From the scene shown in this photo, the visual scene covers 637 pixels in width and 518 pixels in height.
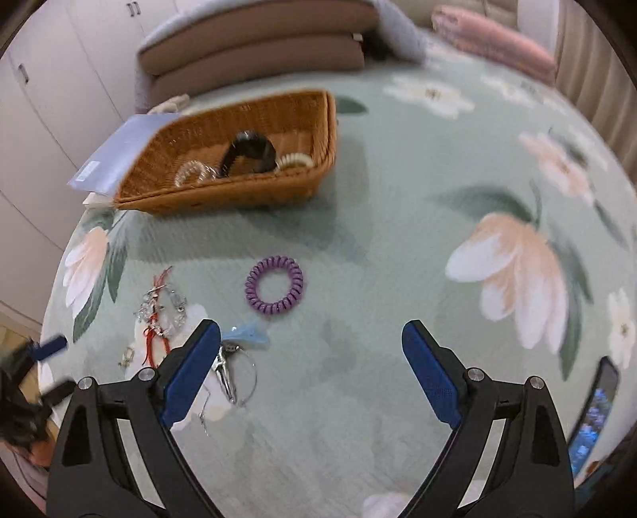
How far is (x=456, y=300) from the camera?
0.19 meters

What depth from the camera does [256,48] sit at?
43.2cm

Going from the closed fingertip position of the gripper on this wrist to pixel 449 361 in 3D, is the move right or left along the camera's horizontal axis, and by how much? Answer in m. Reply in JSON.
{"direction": "right", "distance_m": 0.050}

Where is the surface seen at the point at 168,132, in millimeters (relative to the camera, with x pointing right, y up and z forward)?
(-238, 205, 324)

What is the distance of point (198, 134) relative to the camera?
333 millimetres

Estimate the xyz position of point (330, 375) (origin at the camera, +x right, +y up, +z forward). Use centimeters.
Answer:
(1.6, -9.6, 17.9)

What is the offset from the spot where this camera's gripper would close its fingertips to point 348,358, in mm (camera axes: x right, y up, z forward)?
(30, -46, 55)

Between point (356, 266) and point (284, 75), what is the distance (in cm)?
55.4

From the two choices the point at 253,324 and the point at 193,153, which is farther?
the point at 193,153

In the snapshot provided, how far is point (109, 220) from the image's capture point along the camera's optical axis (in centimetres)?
32.2

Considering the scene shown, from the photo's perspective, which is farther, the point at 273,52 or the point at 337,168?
the point at 273,52

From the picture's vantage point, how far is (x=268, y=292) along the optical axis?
0.726 ft

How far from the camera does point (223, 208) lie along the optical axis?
28.0 cm

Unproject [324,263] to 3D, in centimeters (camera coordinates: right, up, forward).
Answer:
(1.3, -0.8, 22.9)

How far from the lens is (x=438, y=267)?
0.21 metres

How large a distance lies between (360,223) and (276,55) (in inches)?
20.24

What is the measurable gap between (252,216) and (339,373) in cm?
18.6

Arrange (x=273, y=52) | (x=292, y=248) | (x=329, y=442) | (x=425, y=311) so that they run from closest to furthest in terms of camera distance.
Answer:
(x=329, y=442) → (x=425, y=311) → (x=292, y=248) → (x=273, y=52)

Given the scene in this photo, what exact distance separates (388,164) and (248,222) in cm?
18.4

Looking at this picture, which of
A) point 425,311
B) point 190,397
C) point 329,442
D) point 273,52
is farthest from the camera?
point 273,52

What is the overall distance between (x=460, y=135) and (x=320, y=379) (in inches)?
15.47

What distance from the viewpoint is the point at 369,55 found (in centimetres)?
54.5

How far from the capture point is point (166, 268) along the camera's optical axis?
25.2 cm

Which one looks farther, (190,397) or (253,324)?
(253,324)

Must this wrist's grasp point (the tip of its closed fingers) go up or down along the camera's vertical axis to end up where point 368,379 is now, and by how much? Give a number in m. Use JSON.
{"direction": "down", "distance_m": 0.062}

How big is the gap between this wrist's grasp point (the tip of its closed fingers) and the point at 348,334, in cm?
7.7

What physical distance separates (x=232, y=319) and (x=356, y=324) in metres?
0.11
